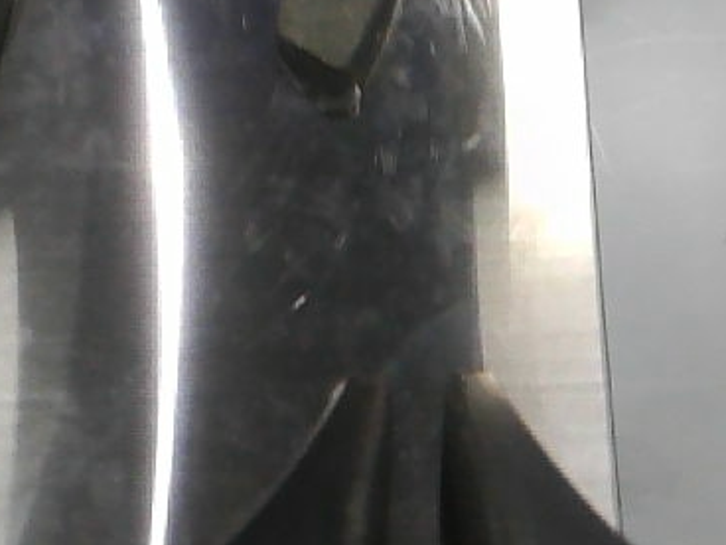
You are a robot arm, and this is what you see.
Depth comparison of the point at column 367, row 340 and the point at column 328, row 419: the farther is the point at column 367, row 340.
The point at column 101, row 249 and the point at column 393, row 322 sit about 84mm from each other.
Looking at the point at column 101, row 249 and the point at column 584, row 532, the one further back is the point at column 101, row 249.
The scene depth at the point at column 180, row 463 is 260mm.
The camera is separated from the point at column 393, row 322 by 258mm.
